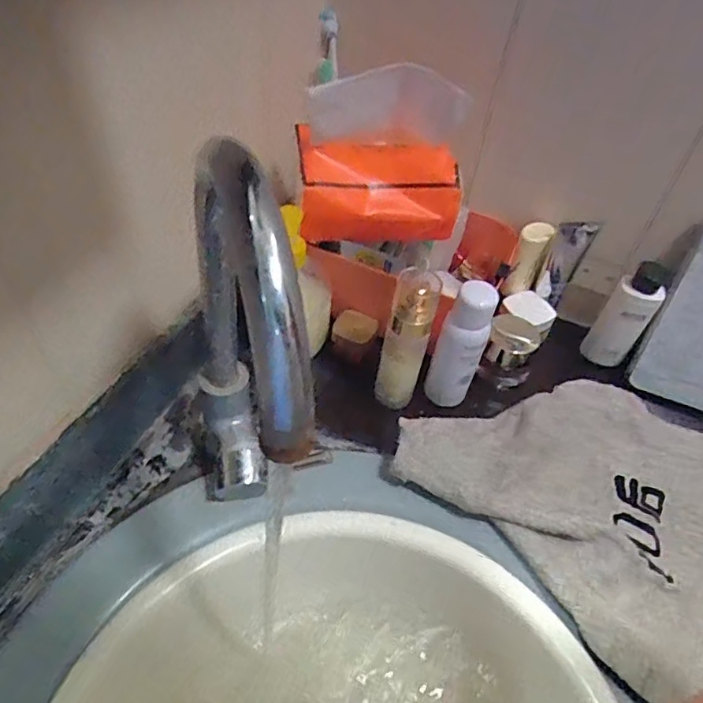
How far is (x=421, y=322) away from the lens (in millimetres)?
487

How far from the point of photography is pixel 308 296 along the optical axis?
580 millimetres

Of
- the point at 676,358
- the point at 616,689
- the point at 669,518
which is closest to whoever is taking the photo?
the point at 616,689

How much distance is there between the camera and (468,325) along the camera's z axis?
19.78 inches

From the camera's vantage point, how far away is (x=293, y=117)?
0.561 meters

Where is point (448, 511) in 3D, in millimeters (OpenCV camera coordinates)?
(83, 138, 480)

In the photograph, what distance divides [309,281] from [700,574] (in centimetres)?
44.5

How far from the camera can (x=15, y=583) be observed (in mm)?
423

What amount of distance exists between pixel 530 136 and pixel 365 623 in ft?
1.628

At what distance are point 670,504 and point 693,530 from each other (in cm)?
2.9

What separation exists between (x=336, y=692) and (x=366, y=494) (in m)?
0.158

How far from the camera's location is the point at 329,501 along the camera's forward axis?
47.7 cm

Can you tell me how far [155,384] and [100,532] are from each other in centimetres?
13.2

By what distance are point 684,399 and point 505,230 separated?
10.85 inches

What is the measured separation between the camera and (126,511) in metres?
0.472

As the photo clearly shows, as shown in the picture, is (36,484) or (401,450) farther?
(401,450)

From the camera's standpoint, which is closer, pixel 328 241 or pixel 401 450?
pixel 401 450

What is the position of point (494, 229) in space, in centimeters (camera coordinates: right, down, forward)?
(17.6, -15.0, 68.2)

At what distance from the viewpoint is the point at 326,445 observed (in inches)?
21.04

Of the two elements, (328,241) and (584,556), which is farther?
(328,241)

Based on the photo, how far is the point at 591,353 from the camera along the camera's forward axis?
63.3cm

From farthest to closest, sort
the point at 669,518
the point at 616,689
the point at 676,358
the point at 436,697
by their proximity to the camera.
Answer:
the point at 676,358 > the point at 669,518 > the point at 436,697 > the point at 616,689

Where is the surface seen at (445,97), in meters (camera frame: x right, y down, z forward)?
(0.083, -0.224, 0.490)
